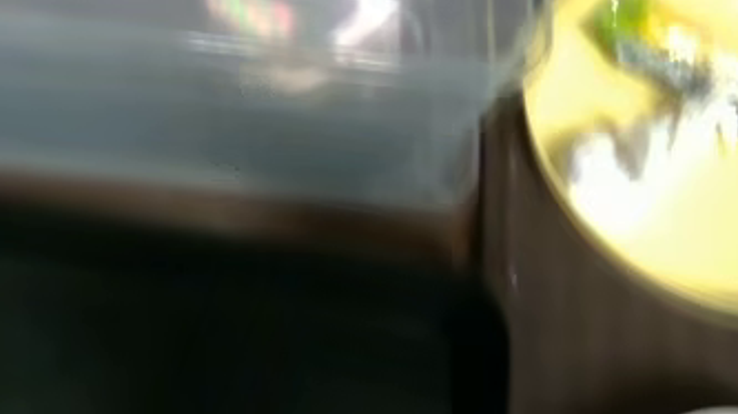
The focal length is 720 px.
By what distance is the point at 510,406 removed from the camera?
238 millimetres

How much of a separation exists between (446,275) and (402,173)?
0.200 ft

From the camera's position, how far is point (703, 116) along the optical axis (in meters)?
0.32

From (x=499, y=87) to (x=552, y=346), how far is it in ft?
0.40

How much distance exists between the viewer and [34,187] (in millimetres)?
284

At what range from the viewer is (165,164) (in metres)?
0.29

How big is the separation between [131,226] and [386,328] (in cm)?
10.5

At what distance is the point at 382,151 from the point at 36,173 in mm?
140

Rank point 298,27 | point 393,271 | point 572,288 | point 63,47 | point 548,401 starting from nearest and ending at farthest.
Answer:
point 63,47 → point 393,271 → point 548,401 → point 572,288 → point 298,27

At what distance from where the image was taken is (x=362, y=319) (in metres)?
0.28

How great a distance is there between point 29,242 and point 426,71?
161mm

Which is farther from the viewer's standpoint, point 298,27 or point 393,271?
point 298,27

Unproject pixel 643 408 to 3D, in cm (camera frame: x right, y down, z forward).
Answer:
(10.7, 7.9, 28.6)

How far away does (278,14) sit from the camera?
33.7cm

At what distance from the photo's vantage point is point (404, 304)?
0.28m

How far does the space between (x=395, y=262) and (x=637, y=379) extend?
115 mm

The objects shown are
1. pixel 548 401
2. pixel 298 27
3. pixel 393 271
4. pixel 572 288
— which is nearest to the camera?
pixel 393 271

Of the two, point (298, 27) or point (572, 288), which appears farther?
point (298, 27)

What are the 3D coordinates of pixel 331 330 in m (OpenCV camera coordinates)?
(-0.015, 0.049, 0.278)

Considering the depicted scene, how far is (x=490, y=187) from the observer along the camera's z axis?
316 mm

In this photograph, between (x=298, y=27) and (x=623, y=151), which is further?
(x=298, y=27)

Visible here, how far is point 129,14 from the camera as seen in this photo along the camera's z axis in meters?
0.33

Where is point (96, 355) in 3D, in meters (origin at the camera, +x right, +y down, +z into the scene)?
(-0.102, 0.055, 0.259)
